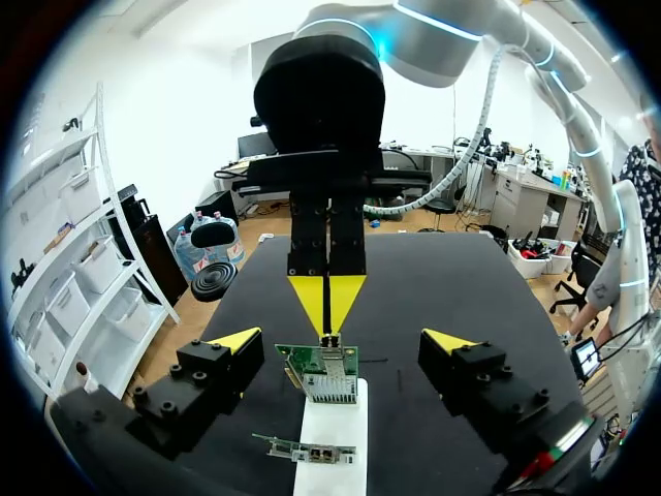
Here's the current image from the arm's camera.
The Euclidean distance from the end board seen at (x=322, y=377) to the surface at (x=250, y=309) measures 26.0 centimetres.
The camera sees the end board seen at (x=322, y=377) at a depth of 17.7 centimetres.
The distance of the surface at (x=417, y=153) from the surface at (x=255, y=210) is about 228.3 centimetres.
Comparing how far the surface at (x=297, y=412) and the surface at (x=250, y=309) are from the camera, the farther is the surface at (x=250, y=309).
